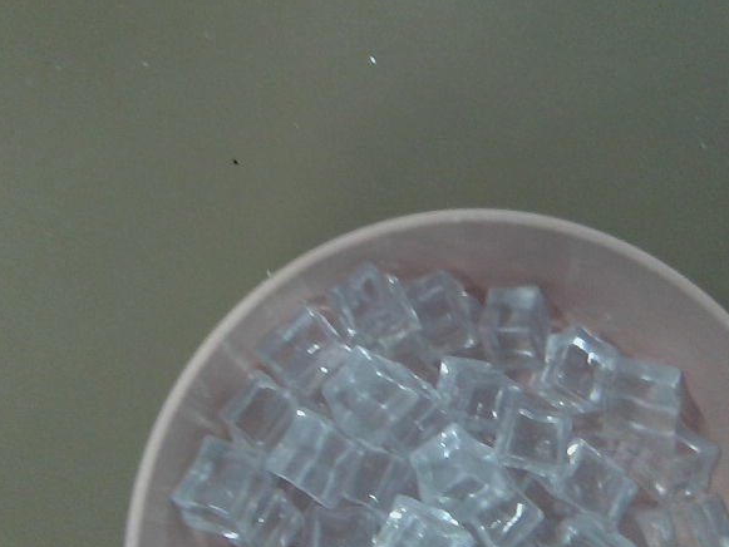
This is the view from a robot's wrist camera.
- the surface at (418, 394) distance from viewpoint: 203 millimetres
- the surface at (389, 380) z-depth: 201 millimetres
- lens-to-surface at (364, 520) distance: 202 millimetres
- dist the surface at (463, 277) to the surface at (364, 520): 91 millimetres
